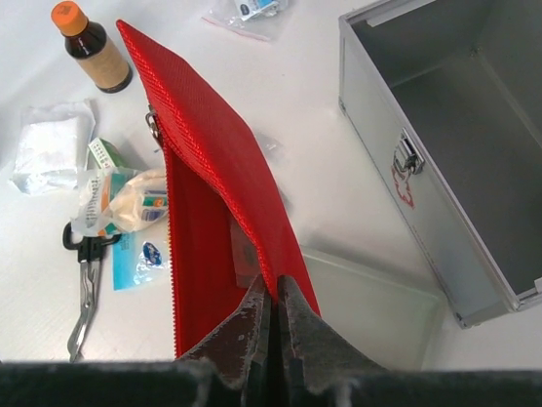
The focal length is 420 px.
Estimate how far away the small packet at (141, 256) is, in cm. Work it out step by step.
Actual size ~ 5.1 cm
Endpoints: (133, 232), (150, 281)
Size in pixels = sqrt((150 - 133)**2 + (281 - 232)**2) = 52 px
Distance = focal length * actual size / size in pixels = 420 * 5.1 / 52 = 41.2 cm
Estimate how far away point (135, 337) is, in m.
0.39
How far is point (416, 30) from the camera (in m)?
0.36
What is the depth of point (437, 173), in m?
0.28
